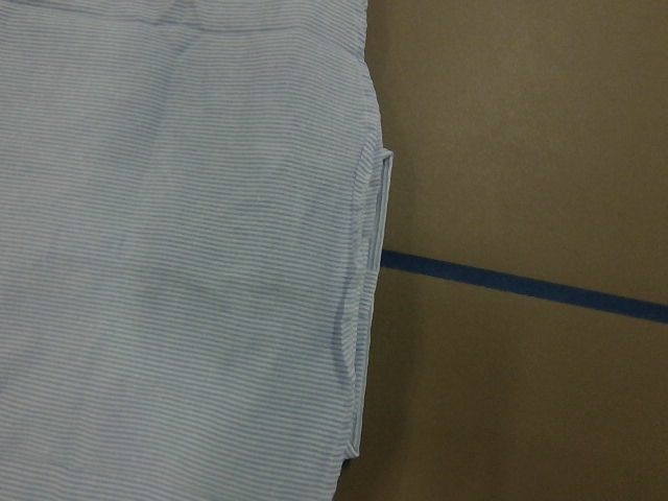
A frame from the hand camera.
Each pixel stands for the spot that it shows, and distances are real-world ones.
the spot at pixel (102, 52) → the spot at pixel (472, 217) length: 23.6 cm
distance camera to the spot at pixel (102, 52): 28.4 cm
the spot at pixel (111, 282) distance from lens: 25.3 cm
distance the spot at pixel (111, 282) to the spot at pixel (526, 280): 22.3 cm
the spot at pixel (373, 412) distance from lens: 25.4 cm
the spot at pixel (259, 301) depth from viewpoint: 24.4 cm
